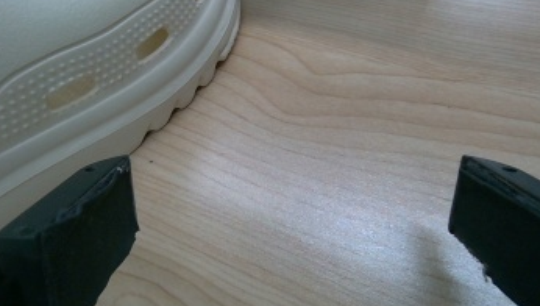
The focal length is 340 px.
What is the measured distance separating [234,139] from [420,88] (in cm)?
8.2

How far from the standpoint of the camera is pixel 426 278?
110mm

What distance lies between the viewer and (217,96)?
6.35 inches

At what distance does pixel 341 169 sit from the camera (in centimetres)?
13.3

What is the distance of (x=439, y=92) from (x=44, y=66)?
15.0 centimetres

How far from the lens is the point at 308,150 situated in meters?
0.139

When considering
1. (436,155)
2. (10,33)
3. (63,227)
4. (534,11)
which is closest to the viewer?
(63,227)

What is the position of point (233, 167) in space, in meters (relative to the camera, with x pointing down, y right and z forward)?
(0.006, -0.015, 0.141)

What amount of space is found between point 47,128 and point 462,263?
149mm

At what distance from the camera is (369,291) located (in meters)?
0.111

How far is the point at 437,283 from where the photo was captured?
109 millimetres

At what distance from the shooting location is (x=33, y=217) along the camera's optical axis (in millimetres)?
60

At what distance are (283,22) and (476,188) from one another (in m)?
0.132

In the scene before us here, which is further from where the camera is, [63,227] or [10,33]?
[10,33]

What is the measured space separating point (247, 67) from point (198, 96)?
0.091 ft

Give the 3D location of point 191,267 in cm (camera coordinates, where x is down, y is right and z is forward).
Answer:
(4.2, -2.9, 12.4)

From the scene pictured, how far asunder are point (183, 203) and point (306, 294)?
59 millimetres

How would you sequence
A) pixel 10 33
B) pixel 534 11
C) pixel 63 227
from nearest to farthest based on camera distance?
pixel 63 227 < pixel 10 33 < pixel 534 11

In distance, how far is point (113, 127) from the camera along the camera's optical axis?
0.136 m

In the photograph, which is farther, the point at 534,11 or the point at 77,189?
the point at 534,11

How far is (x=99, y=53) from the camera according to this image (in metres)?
0.122

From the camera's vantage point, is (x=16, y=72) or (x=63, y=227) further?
(x=16, y=72)

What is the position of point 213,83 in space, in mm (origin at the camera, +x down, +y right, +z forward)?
(-34, -28, 166)
